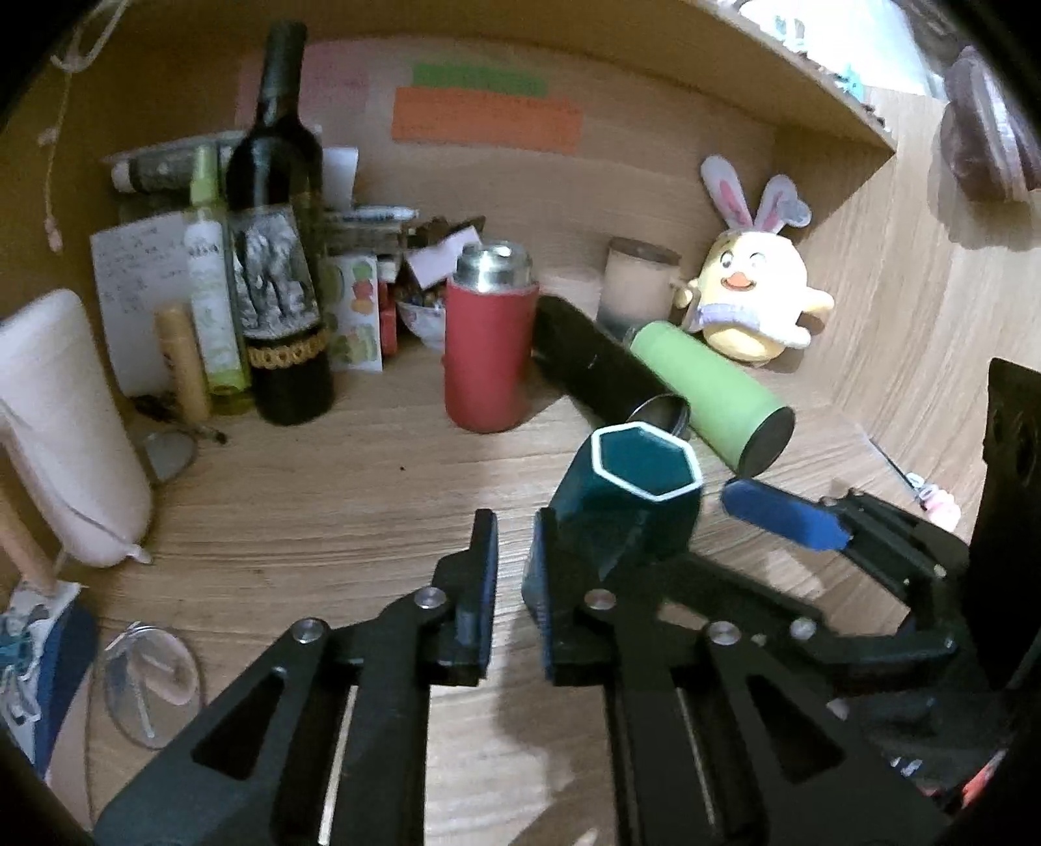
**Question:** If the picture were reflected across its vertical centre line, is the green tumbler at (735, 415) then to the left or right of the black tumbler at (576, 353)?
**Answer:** left

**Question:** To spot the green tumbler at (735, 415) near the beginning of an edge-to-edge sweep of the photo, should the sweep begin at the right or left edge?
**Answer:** right

